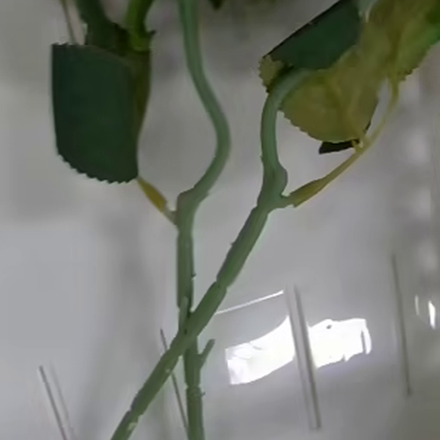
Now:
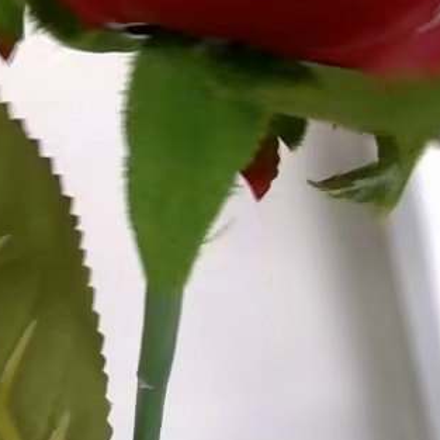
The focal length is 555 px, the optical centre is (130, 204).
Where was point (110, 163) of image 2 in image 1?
out of view
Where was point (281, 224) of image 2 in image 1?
out of view
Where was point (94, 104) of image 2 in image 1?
out of view
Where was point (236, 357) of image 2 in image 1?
out of view
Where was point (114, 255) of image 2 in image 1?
out of view
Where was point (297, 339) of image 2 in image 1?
out of view
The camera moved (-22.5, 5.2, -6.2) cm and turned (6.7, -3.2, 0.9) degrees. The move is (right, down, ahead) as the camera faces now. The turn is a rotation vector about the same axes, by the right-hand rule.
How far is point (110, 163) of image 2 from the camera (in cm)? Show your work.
Match in image 1: out of view, so can't triangulate
Depth ≈ 25.0 cm
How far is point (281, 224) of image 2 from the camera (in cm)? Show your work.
Match in image 1: out of view, so can't triangulate
Depth ≈ 26.4 cm
